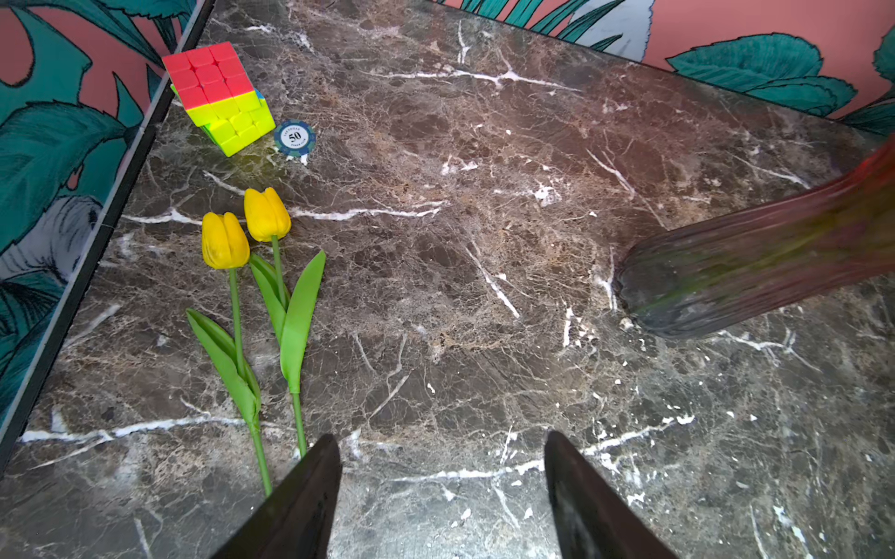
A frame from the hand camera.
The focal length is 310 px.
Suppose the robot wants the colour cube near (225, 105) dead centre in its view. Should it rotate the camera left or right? left
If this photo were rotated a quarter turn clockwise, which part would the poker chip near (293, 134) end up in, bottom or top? top
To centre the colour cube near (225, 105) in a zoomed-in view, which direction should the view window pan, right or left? left
